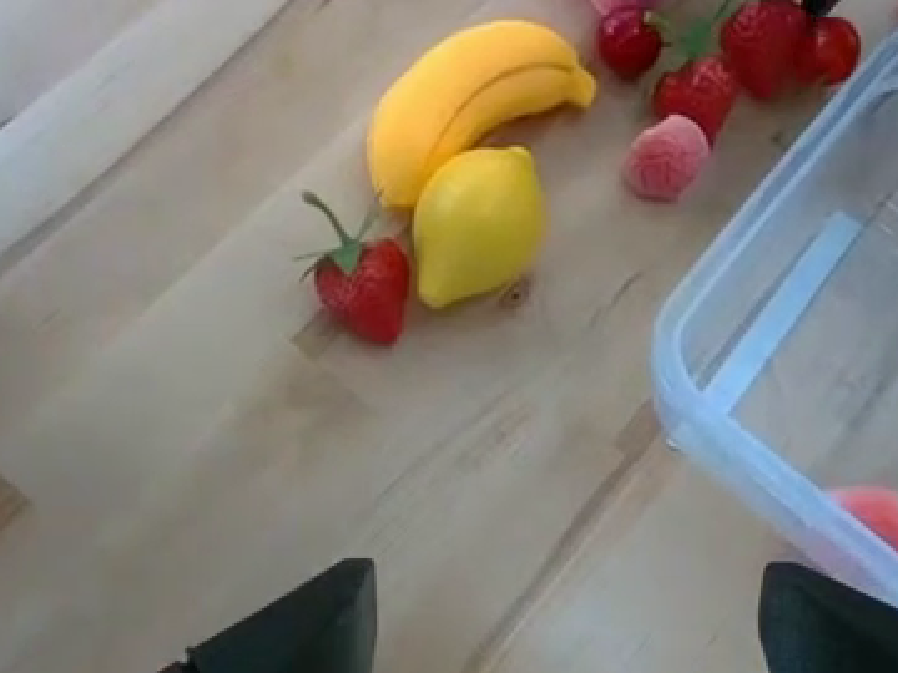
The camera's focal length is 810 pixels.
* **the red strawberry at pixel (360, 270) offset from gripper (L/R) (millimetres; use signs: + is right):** -56
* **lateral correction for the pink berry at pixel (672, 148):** right
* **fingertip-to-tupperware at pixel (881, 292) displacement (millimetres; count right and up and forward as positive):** 139, 7, 220
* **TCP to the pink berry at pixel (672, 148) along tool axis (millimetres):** 217
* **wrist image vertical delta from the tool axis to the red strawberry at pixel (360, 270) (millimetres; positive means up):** 21
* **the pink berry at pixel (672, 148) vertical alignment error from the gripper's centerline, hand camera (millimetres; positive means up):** 60
